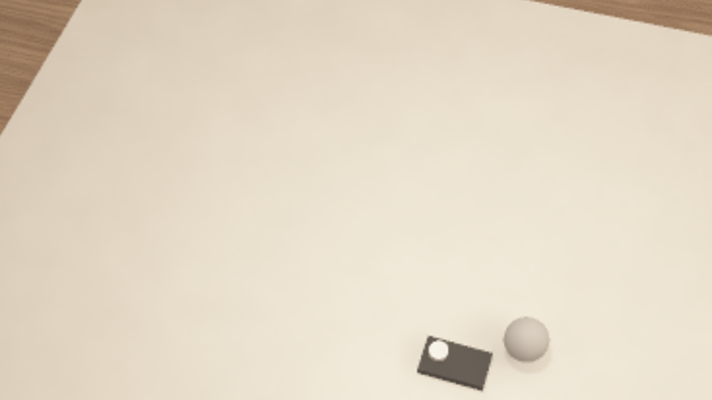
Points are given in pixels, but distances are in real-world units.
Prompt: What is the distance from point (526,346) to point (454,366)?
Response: approx. 9 cm

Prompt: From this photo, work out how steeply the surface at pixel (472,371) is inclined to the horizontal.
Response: approx. 1 degree

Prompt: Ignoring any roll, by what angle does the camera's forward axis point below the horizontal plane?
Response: approx. 57 degrees

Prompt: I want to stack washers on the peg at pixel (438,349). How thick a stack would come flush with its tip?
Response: approx. 1 cm

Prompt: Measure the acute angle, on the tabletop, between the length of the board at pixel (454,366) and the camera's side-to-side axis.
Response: approx. 19 degrees

